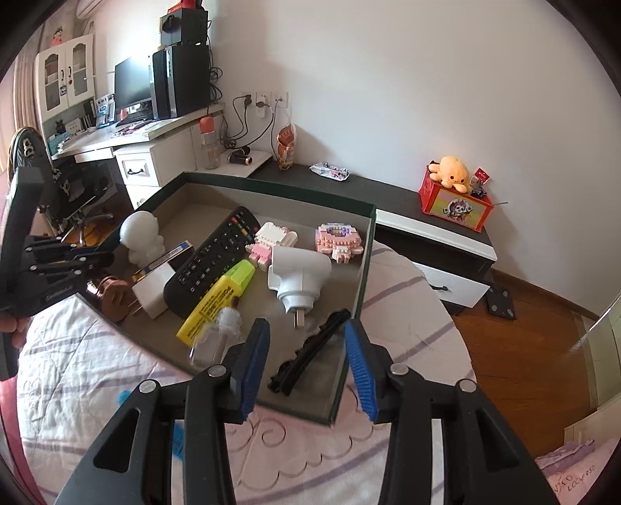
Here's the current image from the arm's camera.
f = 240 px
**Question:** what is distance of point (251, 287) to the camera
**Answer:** 23.9cm.

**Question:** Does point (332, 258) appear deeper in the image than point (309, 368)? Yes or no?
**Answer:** Yes

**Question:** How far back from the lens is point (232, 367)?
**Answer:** About 8.0cm from the camera.

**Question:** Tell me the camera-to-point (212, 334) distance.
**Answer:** Maybe 18.6cm.

